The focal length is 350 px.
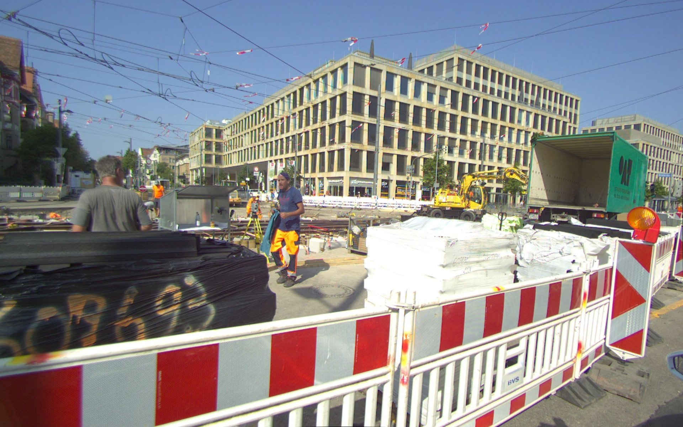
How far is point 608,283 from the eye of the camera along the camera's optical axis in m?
3.41

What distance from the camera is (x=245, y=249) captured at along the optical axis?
11.7m

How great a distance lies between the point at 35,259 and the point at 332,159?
43574 mm

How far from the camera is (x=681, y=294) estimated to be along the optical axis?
6.79m

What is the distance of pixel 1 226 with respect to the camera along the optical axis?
11774 millimetres

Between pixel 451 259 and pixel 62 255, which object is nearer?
pixel 451 259

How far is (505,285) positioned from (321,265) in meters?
3.58

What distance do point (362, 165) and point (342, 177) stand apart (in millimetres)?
3560

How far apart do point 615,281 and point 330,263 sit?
5184mm

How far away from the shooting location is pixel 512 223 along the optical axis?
1472 cm

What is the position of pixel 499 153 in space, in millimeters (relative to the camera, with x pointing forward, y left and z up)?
(66441, -29419, 11431)

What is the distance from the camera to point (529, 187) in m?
13.8

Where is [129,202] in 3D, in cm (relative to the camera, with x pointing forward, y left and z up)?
(306, 187, 11)

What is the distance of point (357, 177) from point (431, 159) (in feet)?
34.0

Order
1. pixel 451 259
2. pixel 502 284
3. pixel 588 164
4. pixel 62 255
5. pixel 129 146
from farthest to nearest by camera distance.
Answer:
pixel 129 146
pixel 588 164
pixel 62 255
pixel 502 284
pixel 451 259

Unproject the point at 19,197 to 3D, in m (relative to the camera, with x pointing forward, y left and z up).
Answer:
(25.15, 23.32, 1.29)

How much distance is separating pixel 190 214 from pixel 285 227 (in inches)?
161

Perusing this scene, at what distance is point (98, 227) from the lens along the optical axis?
2935 millimetres

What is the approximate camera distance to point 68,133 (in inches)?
1969

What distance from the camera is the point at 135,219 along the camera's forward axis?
3114 millimetres

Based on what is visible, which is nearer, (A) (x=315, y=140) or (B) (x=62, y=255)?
(B) (x=62, y=255)

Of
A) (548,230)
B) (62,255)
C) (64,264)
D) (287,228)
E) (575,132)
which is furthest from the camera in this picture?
(548,230)

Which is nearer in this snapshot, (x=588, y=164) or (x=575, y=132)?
(x=575, y=132)
